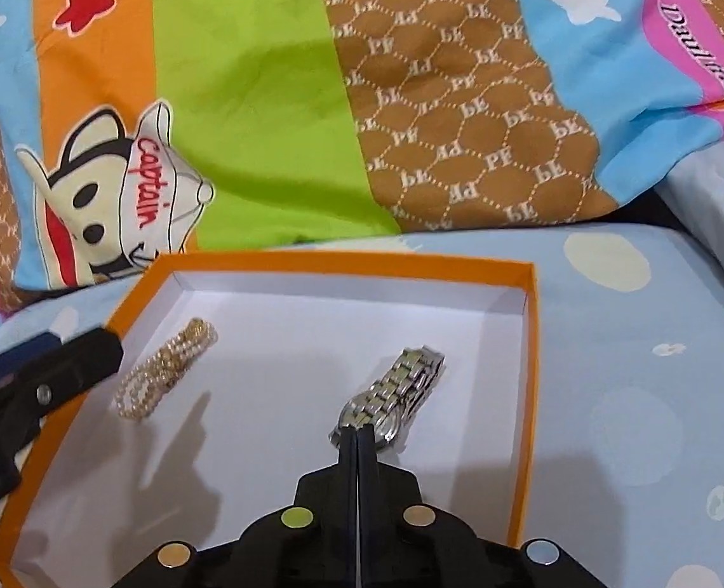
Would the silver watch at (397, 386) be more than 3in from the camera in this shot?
yes
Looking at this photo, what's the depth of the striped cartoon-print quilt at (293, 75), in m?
Somewhere near 0.250m.
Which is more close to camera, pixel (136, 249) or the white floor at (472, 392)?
It looks like the white floor at (472, 392) is nearer.
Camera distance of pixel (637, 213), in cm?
Its depth is about 21.1cm.
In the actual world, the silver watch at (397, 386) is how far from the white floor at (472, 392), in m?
It's about 0.031m.
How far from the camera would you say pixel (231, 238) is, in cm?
28.1cm, roughly.
